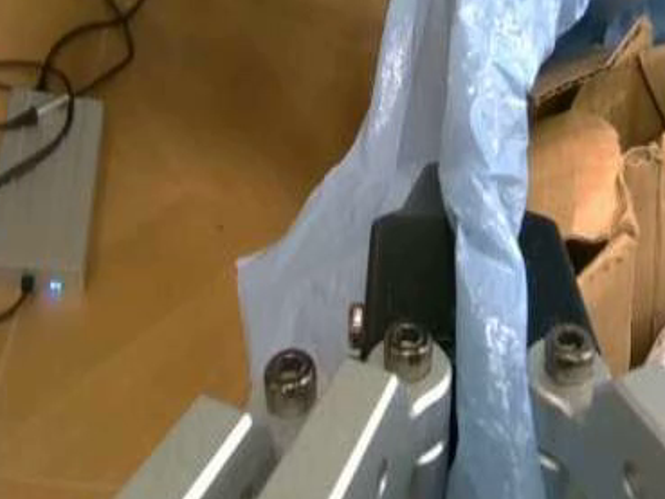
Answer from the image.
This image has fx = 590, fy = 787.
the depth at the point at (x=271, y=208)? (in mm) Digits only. 1124
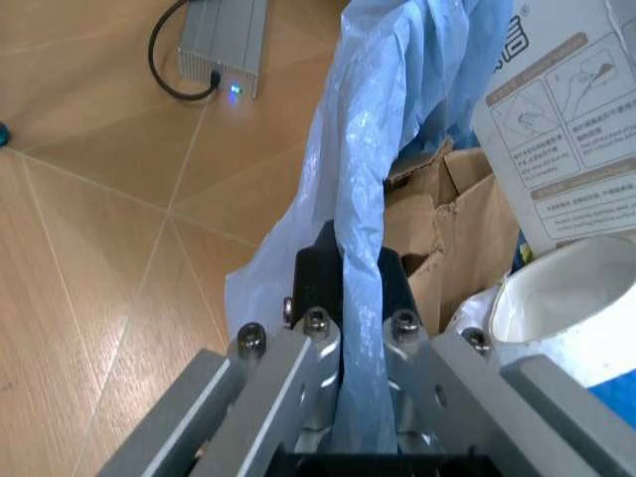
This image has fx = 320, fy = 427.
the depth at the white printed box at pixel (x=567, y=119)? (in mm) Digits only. 112
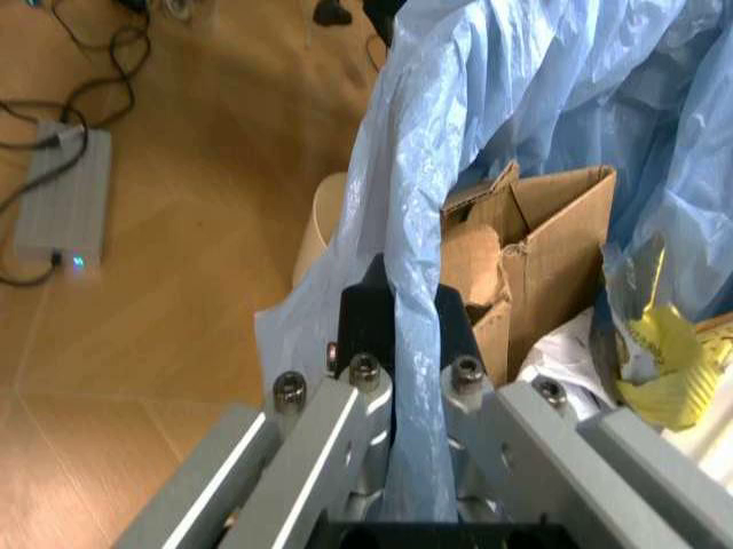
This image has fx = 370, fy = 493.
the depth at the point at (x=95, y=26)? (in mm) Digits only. 1030
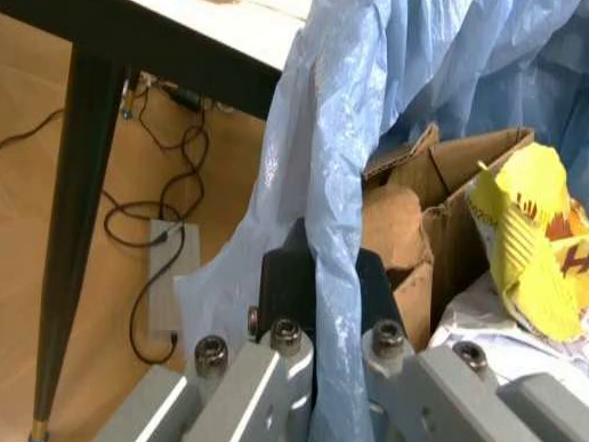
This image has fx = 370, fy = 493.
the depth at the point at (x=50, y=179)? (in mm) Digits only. 973
